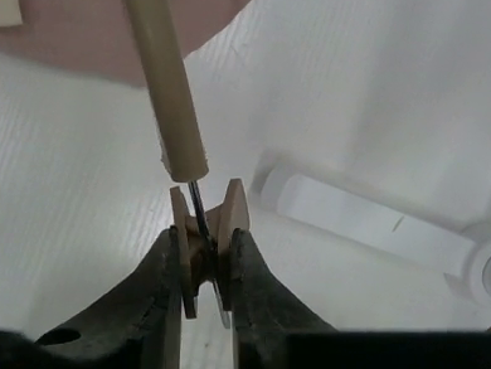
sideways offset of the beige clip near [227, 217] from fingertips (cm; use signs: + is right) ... 0.5
